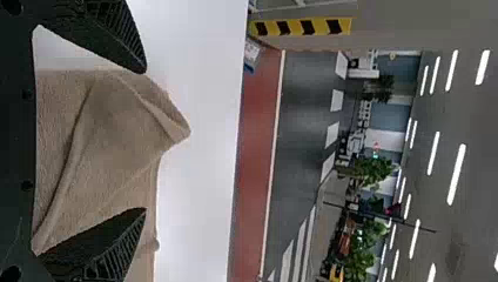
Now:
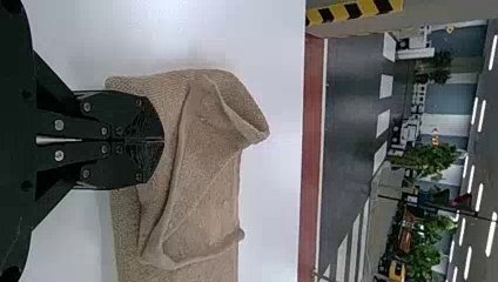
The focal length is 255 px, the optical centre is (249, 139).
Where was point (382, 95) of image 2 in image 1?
[332, 109]
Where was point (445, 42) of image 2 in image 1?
[388, 67]
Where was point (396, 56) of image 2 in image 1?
[347, 74]
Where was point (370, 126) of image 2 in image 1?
[320, 136]
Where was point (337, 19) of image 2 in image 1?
[293, 33]
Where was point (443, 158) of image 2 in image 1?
[381, 170]
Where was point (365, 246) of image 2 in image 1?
[310, 250]
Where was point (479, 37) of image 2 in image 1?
[415, 65]
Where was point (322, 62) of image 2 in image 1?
[278, 72]
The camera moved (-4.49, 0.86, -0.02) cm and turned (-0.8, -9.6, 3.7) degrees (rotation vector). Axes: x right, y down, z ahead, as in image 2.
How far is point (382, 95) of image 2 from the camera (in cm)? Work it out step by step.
Match in image 1: (332, 109)
Lens distortion: small
Without the rotation = (332, 109) rotated by (0.8, 9.6, -3.7) degrees = (380, 96)
Parallax in x = 380 − 382 = -2 px, too small to triangulate
Depth by eye ≈ 612.3 cm
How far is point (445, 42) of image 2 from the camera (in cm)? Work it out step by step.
Match in image 1: (388, 67)
Lens distortion: small
Without the rotation = (388, 67) rotated by (0.8, 9.6, -3.7) degrees = (444, 43)
Parallax in x = 444 − 445 = -1 px, too small to triangulate
Depth by eye ≈ 1098.3 cm
